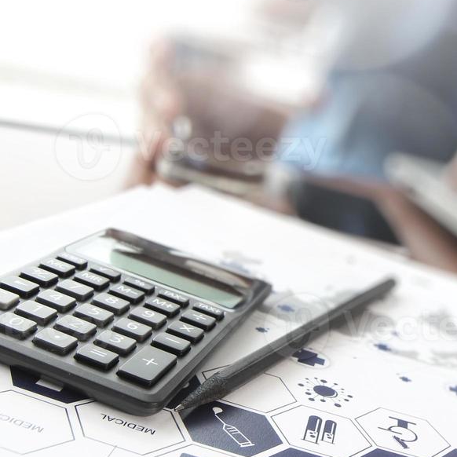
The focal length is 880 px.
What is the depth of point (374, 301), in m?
0.461
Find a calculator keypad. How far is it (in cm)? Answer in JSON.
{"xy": [93, 317], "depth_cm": 33.6}
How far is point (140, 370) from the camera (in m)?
0.313
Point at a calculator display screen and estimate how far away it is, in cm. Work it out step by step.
Pixel: (154, 271)
Edges: (80, 243), (242, 301)
Span in pixels = √((242 − 80)² + (301 − 243)²) = 172 px
Real span ≈ 7.6 cm
Depth = focal length × real span / span in pixels = 880 × 7.6 / 172 = 38.9 cm
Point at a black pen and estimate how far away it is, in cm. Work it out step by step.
Pixel: (274, 350)
Edges: (177, 411), (394, 279)
Span in pixels = √((394 − 177)² + (411 − 279)²) = 254 px
Real span ≈ 10.2 cm
Depth = focal length × real span / span in pixels = 880 × 10.2 / 254 = 35.3 cm
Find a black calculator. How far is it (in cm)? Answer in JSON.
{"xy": [104, 317], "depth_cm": 33.8}
